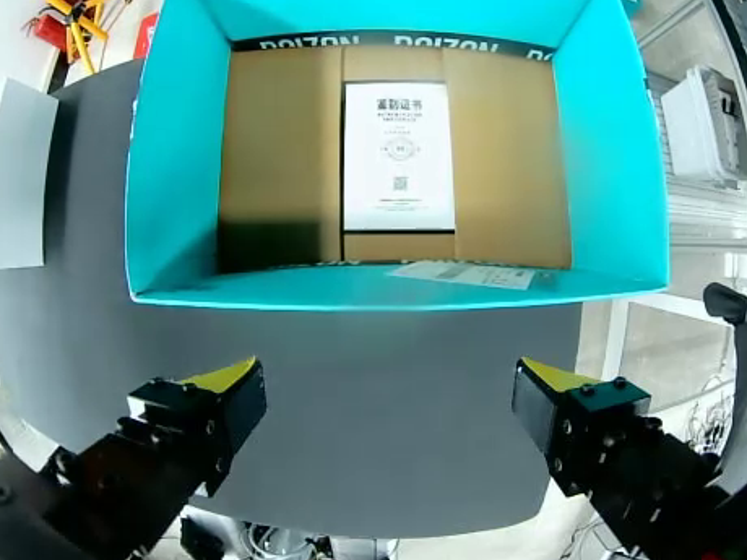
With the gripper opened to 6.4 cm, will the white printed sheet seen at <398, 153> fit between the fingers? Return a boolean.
False
